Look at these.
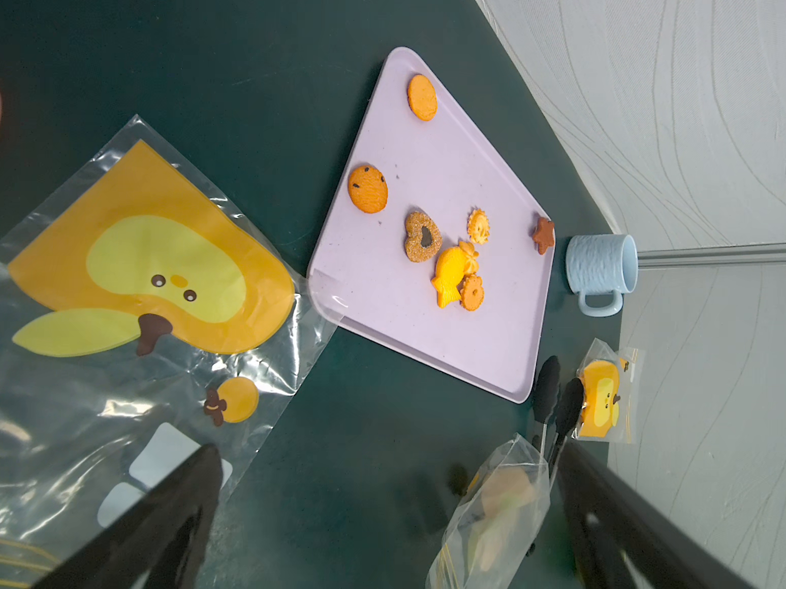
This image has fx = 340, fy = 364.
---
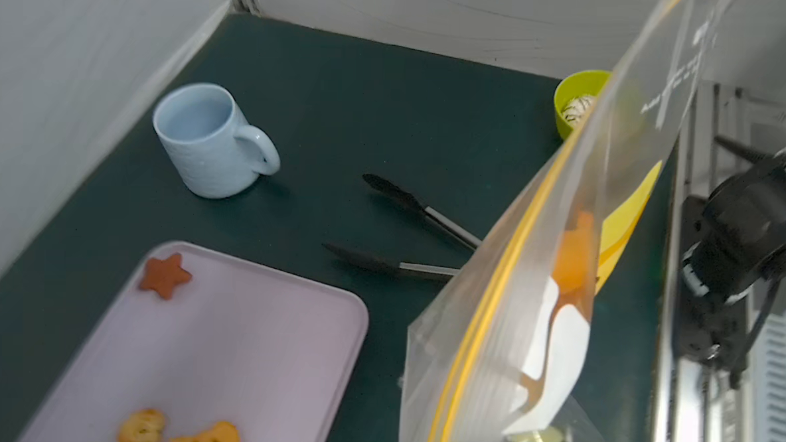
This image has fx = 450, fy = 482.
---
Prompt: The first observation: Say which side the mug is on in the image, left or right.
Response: right

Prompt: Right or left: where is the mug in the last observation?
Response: left

